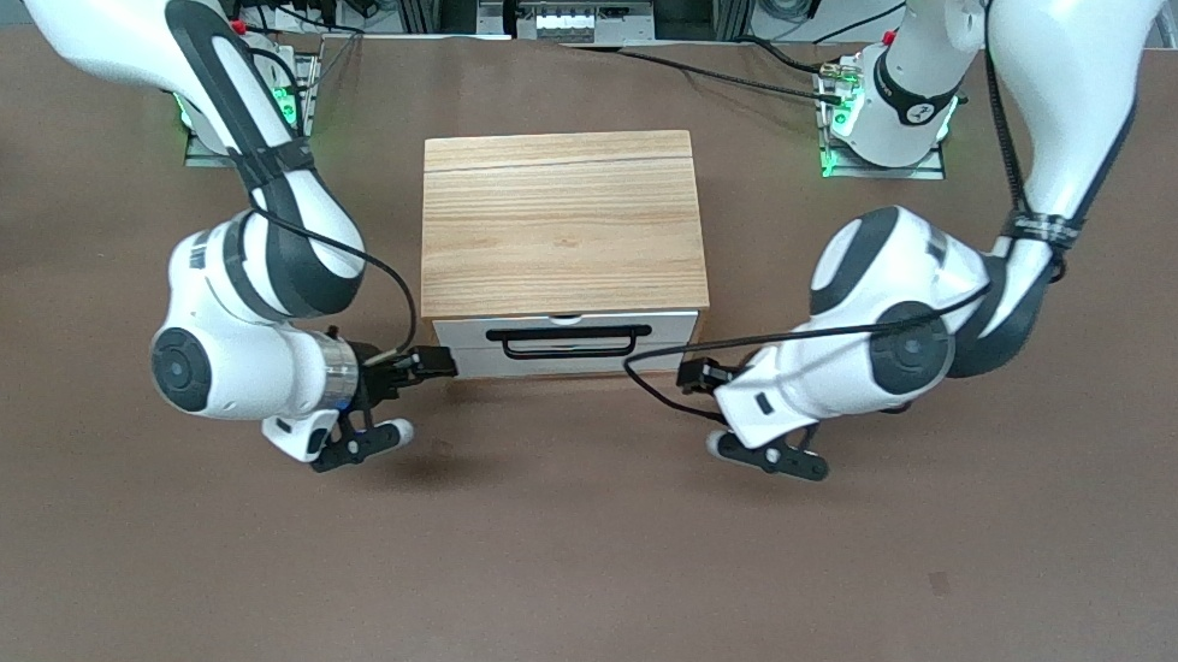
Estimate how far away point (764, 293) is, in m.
1.190
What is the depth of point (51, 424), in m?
1.125
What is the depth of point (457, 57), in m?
1.322
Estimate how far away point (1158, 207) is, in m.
1.234
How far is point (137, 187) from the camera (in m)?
1.257
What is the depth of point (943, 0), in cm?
97.1
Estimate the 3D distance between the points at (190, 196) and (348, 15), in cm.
133.4
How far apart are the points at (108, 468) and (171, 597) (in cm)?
21.2
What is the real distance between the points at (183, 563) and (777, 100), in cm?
116.1
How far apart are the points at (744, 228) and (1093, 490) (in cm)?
61.9
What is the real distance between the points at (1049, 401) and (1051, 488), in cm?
13.3
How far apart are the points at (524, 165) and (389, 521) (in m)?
0.506
